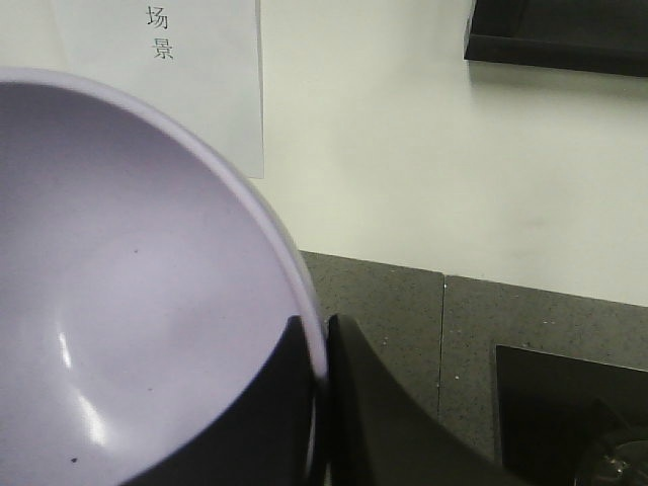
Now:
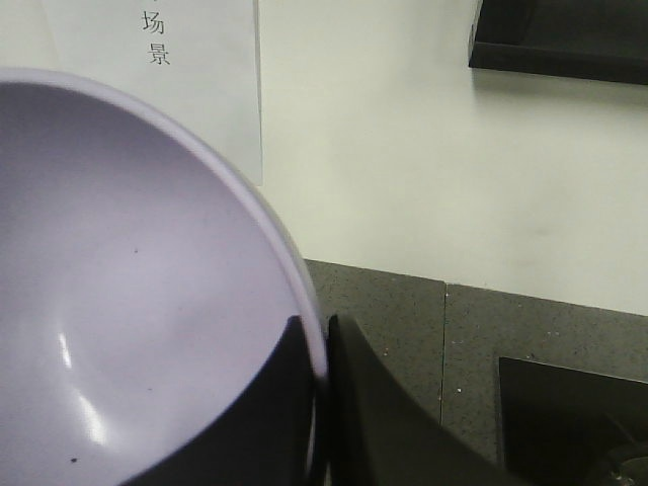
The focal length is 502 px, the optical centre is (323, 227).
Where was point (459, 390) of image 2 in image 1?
[456, 377]
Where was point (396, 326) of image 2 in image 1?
[395, 316]
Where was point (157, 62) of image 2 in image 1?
[161, 56]
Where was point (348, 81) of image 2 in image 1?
[348, 75]
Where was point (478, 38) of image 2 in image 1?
[473, 31]
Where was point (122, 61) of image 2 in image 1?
[126, 56]
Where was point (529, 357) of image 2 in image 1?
[525, 346]
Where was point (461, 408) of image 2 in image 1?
[458, 394]
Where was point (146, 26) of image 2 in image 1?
[150, 21]
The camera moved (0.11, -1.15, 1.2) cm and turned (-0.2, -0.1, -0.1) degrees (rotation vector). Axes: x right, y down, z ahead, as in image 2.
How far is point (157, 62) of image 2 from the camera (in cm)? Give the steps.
Match in image 1: (161, 56)
Lens distortion: small
Corrected for the turn = (161, 56) rotated by (0.2, 0.1, 0.1) degrees = (162, 54)
Shift in y = 54 - 62 = -8 px, too small to triangulate
Depth by eye ≈ 53.8 cm
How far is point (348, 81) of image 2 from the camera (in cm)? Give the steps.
Match in image 1: (348, 75)
Lens distortion: small
Corrected for the turn = (348, 75) rotated by (0.2, 0.1, 0.1) degrees = (349, 73)
Shift in y = 73 - 81 = -8 px, too small to triangulate
Depth by eye ≈ 51.4 cm
